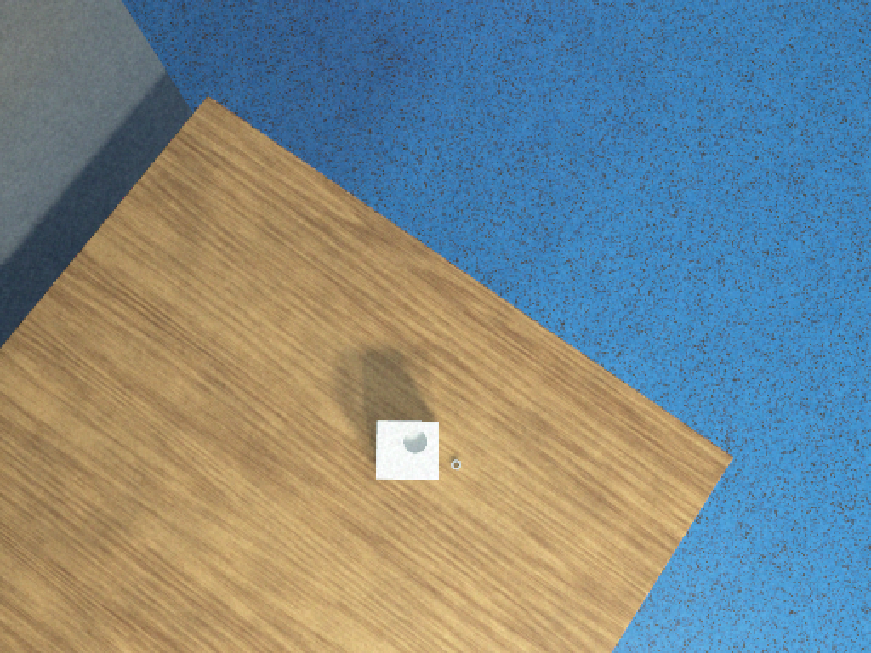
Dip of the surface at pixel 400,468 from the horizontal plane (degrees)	0
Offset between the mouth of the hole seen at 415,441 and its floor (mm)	11
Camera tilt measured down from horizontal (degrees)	80
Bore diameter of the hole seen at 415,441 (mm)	23
